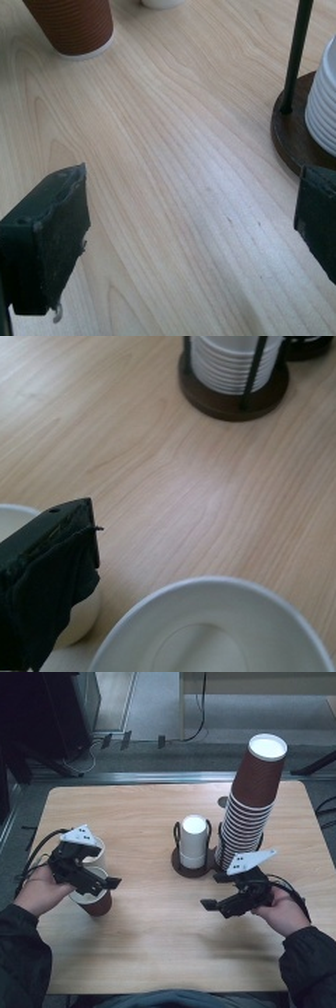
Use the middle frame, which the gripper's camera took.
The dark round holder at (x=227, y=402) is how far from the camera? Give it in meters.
0.267 m
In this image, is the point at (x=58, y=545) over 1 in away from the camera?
Yes
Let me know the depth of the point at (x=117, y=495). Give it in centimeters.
25.0 cm
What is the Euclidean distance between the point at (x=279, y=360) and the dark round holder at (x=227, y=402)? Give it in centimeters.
6.9 cm
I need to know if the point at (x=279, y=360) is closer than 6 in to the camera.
No
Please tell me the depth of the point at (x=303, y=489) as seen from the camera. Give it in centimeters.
24.2 cm
